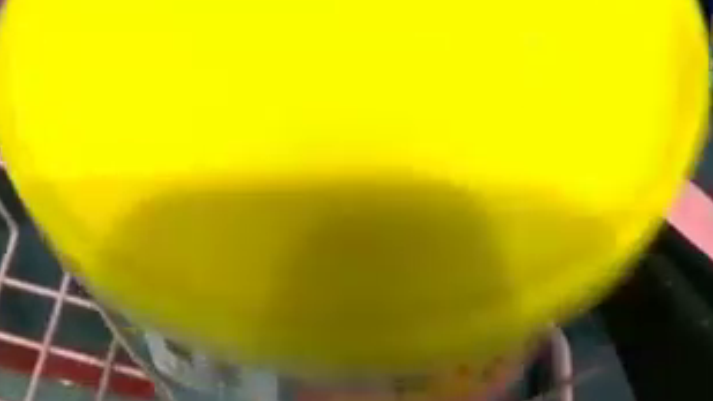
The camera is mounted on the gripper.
> What depth does the camera see the point at (423,51) at?
about 0.068 meters
> Compute the norm of the vector from the lid at (344,86) to the point at (598,132).
about 0.021 meters
> Tell me the distance between the point at (141,10) and the point at (139,238).
about 0.022 meters
> Depth of the lid at (344,86) from the viewer?
about 0.066 meters
> Estimate the camera's range to the point at (598,132).
about 0.067 meters
